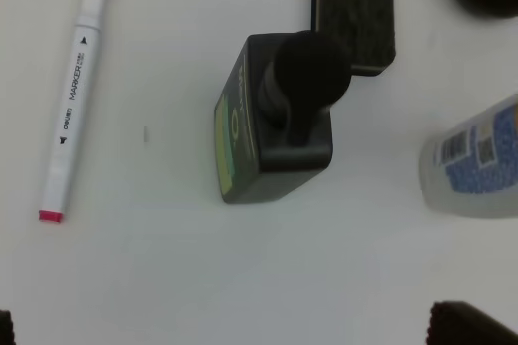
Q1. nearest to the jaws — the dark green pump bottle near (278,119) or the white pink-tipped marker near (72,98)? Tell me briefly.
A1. The dark green pump bottle is the closer one.

